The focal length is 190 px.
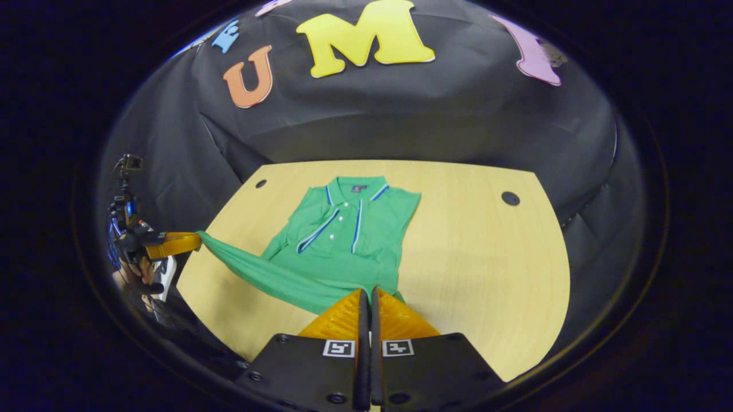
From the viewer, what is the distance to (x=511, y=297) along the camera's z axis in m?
0.211

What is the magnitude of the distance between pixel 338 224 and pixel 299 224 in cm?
10.6

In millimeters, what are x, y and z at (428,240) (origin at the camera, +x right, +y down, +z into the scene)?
(120, 67, 349)

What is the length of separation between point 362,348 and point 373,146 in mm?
581

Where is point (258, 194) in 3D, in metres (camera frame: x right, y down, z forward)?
(-0.411, -0.070, 0.608)

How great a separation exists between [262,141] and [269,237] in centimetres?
50.4

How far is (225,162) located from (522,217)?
121.8cm

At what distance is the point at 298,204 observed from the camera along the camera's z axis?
0.513 metres

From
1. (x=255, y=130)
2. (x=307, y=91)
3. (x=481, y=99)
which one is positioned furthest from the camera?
(x=255, y=130)

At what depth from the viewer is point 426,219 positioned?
388mm

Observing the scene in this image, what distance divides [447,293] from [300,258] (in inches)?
12.03

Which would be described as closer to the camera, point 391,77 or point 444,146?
point 391,77

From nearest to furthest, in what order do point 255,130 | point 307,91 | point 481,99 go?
point 481,99 → point 307,91 → point 255,130

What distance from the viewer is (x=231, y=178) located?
777mm

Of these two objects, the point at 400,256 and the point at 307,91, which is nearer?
the point at 400,256

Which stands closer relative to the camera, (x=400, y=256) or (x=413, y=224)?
(x=400, y=256)

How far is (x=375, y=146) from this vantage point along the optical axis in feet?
1.821

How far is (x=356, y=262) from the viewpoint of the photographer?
345 millimetres

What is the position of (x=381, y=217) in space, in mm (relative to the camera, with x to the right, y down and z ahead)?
(32, 16, 416)

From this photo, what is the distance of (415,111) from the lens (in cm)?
41.1

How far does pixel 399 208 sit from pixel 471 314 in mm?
302

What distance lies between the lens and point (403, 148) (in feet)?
1.739

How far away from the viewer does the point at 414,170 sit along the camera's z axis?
52.0 centimetres
